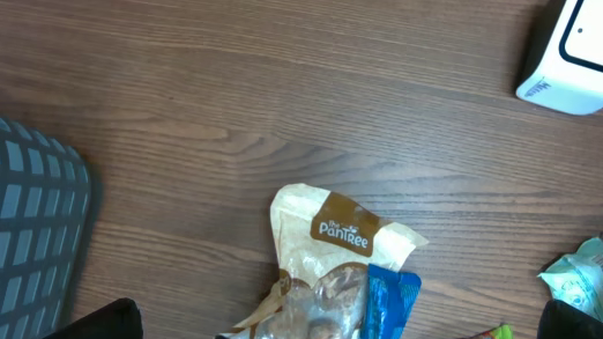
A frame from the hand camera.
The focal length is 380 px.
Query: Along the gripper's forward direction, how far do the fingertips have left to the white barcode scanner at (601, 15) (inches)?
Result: approx. 12.5 inches
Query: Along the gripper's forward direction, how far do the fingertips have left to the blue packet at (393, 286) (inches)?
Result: approx. 8.9 inches
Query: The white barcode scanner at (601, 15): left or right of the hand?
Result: right
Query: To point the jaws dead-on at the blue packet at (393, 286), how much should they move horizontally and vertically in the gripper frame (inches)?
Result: right: 2.4 inches / down: 7.2 inches
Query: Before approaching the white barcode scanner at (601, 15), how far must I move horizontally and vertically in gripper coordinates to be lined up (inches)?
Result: right: 10.0 inches / up: 2.6 inches
